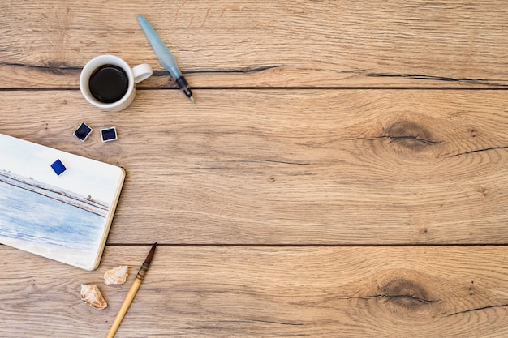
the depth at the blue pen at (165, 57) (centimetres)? 82.8 cm
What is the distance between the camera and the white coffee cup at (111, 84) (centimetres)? 80.7 cm
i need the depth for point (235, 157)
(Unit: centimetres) 82.5 cm
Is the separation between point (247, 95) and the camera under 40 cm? No
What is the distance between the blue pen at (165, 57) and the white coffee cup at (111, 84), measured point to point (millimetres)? 75 mm
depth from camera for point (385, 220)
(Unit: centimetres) 81.9 cm
